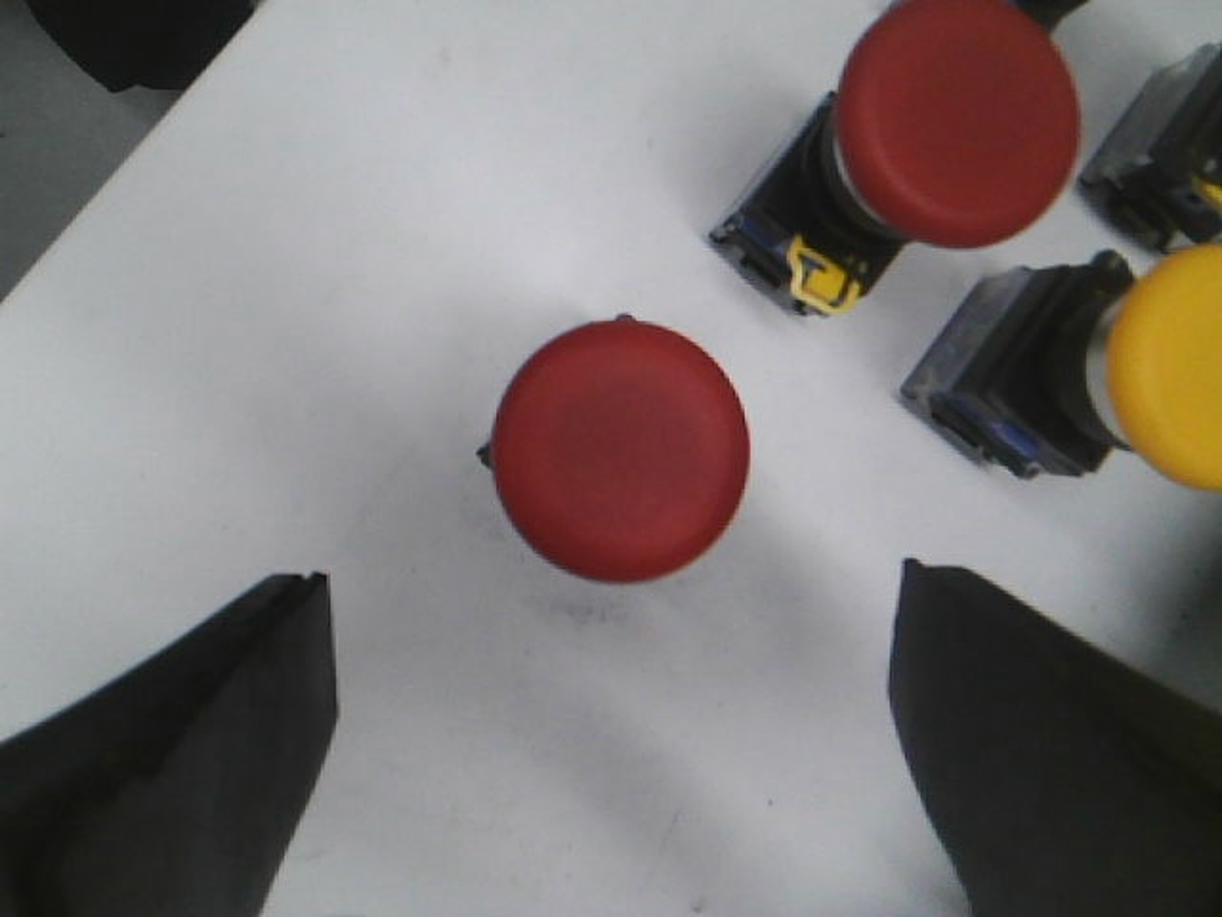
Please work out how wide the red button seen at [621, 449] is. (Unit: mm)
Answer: Best guess: 38 millimetres.
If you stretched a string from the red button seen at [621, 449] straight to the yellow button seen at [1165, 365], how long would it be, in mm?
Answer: ~85 millimetres
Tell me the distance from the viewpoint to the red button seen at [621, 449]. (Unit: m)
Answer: 0.135 metres.
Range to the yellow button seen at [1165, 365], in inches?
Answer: That's 5.7 inches.
